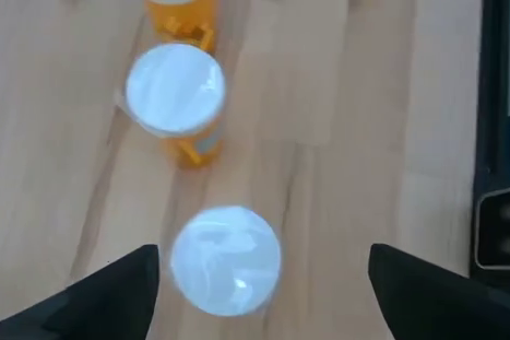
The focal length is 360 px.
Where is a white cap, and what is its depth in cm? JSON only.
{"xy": [225, 253], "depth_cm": 14.4}
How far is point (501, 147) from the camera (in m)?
0.222
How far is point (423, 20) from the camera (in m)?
0.241
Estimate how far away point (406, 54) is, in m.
0.236
